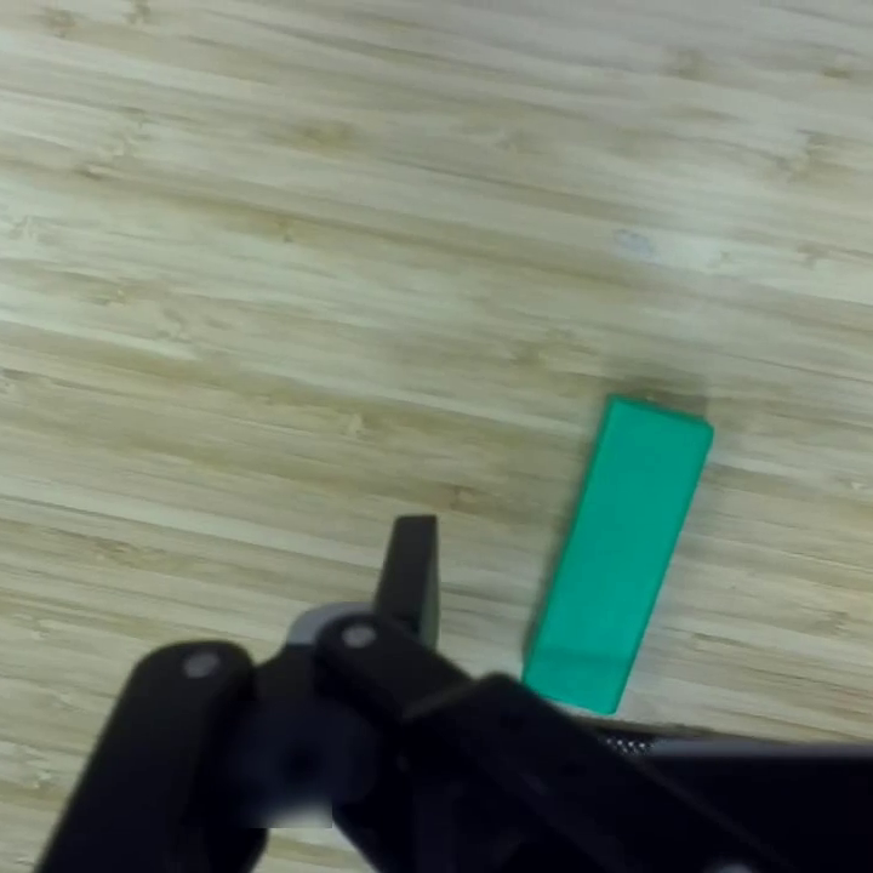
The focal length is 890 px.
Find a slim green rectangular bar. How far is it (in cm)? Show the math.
Location: (650, 446)
Edge pixels: (568, 540), (665, 571)
Size in pixels = √((665 - 568)² + (571 - 540)²) = 102 px
Real size ≈ 2.8 cm
Depth = focal length · real size / size in pixels = 890 · 2.8 / 102 = 24.4 cm
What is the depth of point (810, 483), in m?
0.258
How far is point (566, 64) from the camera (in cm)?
23.4
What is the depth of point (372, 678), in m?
0.106
